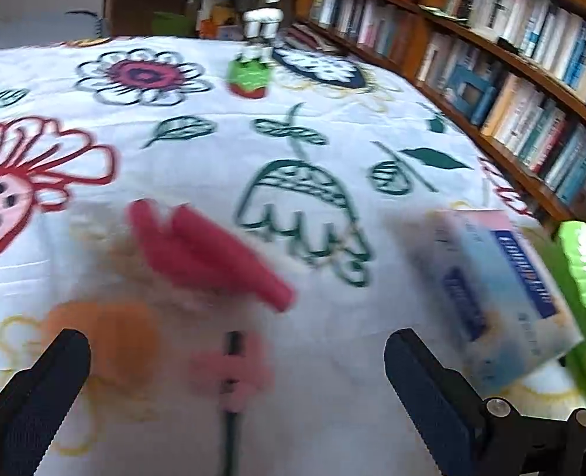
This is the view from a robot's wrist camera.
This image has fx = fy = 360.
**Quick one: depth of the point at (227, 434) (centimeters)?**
14.6 centimeters

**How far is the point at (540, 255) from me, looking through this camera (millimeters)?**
325 millimeters

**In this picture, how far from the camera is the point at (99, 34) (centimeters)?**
145.1 centimeters

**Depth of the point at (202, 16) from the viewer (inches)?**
93.1 inches

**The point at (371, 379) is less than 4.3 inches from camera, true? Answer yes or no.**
no

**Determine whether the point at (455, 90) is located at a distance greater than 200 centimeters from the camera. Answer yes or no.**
no

